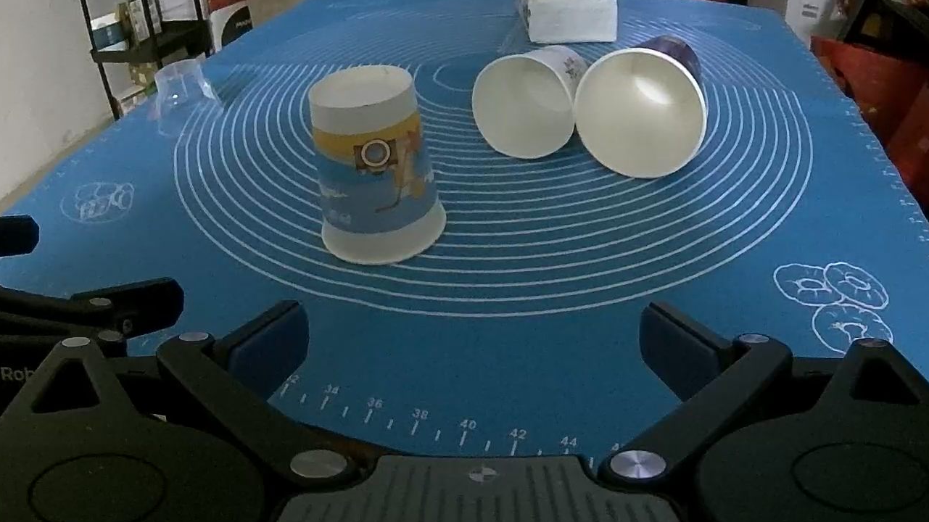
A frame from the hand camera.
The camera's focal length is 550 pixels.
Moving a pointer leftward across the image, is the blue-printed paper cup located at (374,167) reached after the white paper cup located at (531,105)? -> yes
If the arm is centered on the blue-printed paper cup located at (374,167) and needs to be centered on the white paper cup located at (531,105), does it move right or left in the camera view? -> right
